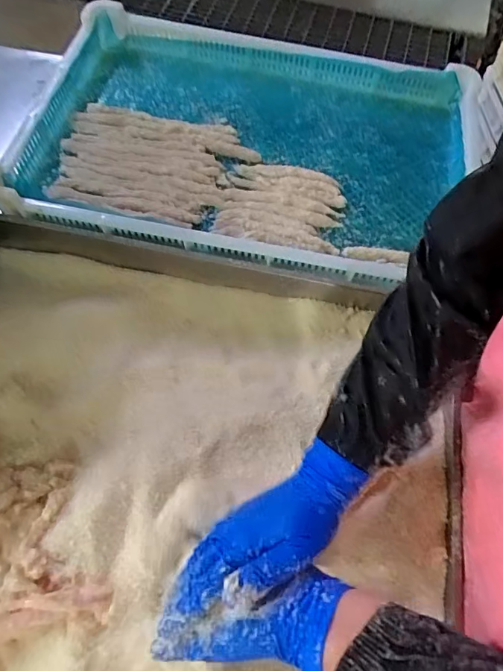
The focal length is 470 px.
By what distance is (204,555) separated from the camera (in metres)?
0.387

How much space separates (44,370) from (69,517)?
0.557 feet

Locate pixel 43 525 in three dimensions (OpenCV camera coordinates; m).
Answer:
(-0.193, 0.177, 0.445)

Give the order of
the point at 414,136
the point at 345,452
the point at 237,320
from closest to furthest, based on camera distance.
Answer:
the point at 345,452
the point at 237,320
the point at 414,136

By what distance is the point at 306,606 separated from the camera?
0.337m

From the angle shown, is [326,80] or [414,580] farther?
[326,80]

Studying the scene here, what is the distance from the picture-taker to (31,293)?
22.76 inches

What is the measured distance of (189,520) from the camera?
0.446m

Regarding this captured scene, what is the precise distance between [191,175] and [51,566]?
0.459m

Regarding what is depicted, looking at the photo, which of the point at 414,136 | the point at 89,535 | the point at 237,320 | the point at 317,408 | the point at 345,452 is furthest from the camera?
the point at 414,136

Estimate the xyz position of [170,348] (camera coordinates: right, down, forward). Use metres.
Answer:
(-0.098, 0.016, 0.573)

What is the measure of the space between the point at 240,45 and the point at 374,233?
0.356 meters

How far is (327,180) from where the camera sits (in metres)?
0.616

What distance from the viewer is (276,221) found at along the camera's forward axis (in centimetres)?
58.2

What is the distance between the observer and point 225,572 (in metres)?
0.355

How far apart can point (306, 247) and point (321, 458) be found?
266 millimetres

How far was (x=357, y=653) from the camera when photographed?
303 millimetres

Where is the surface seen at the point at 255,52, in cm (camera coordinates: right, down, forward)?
(0.6, -41.5, 69.7)

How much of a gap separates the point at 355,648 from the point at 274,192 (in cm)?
48.9

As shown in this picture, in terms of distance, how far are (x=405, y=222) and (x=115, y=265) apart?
373 mm

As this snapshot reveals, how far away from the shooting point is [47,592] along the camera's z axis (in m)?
0.415

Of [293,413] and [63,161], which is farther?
[63,161]

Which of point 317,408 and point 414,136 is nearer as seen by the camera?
point 317,408
